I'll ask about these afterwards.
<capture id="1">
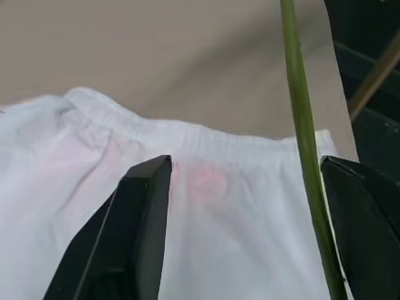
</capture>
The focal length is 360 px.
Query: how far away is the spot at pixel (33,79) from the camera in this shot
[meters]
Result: 0.343 metres, roughly.
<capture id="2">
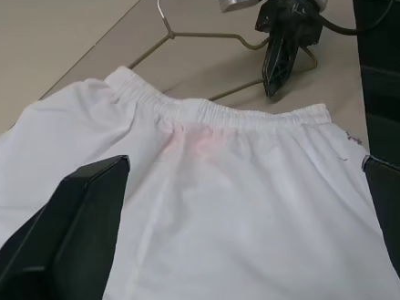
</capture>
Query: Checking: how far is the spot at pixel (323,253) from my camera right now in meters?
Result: It's about 0.258 metres away.
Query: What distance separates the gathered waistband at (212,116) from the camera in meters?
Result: Looks like 0.359 metres.
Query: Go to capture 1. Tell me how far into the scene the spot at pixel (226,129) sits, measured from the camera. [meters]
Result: I'd estimate 0.342 metres.
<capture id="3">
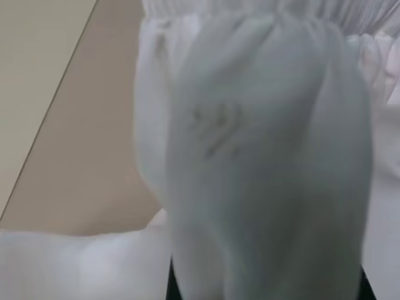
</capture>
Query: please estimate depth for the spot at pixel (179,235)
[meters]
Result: Roughly 0.082 metres from the viewpoint.
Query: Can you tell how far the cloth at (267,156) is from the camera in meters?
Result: The depth is 0.075 metres.
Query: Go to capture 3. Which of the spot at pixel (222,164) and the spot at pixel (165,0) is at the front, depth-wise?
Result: The spot at pixel (222,164) is the nearer one.
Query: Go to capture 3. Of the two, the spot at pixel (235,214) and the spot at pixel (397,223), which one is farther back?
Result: The spot at pixel (397,223).
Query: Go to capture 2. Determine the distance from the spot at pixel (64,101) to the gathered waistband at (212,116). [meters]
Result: Straight line: 0.159 metres.
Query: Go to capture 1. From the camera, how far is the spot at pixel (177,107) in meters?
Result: Estimated at 0.348 metres.
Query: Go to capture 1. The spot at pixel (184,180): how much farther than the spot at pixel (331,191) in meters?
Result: It's 0.189 metres farther away.
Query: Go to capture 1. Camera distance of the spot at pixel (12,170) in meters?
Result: Roughly 0.252 metres from the viewpoint.
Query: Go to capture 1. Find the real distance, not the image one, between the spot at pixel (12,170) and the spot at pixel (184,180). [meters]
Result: roughly 0.121 metres
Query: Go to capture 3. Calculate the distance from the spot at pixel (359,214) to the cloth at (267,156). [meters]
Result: Estimated: 0.025 metres.
